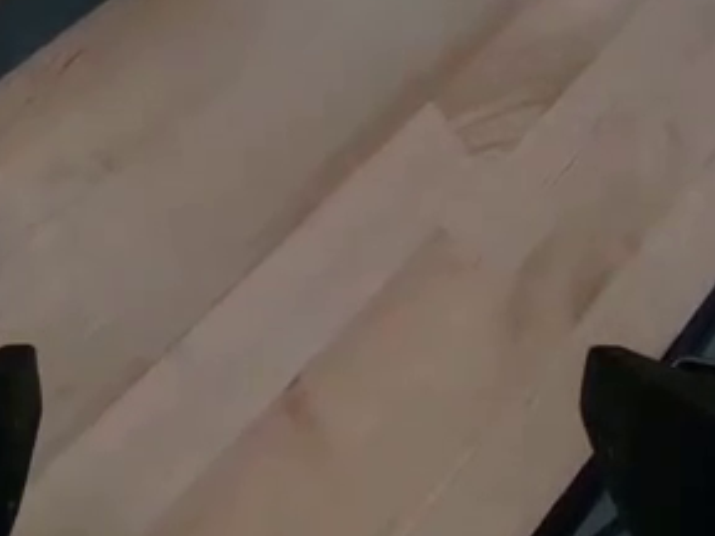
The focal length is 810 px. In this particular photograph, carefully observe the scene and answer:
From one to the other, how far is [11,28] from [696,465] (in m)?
0.27

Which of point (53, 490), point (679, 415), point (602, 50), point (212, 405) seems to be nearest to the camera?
point (679, 415)

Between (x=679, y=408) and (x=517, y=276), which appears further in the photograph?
(x=517, y=276)

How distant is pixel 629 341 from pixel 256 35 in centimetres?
25.8

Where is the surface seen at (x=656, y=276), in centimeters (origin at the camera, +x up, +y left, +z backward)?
(-0.4, -15.9, -45.9)

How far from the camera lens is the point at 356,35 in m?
0.35

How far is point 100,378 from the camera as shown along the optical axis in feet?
0.96

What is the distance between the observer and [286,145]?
1.102ft

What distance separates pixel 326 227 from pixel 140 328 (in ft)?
0.30

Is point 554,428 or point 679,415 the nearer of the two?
point 679,415

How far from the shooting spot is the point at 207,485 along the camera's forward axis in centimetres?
31.8

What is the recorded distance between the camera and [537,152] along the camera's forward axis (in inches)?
16.26

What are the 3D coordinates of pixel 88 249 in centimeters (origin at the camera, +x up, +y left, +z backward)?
(0.7, 10.1, -29.1)

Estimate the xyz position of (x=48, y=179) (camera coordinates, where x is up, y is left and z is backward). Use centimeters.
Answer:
(3.2, 11.4, -28.2)

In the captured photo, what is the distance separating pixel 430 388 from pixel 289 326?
0.08 meters

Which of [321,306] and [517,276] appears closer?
[321,306]

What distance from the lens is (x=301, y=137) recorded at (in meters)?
0.34

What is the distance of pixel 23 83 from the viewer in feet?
0.91

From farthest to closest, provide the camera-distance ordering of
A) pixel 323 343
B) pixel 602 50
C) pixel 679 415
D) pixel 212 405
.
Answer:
1. pixel 602 50
2. pixel 323 343
3. pixel 212 405
4. pixel 679 415

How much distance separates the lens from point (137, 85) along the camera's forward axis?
301 millimetres

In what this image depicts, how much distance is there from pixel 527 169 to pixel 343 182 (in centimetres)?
10.6

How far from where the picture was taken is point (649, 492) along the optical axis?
0.10m

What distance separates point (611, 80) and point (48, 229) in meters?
0.30
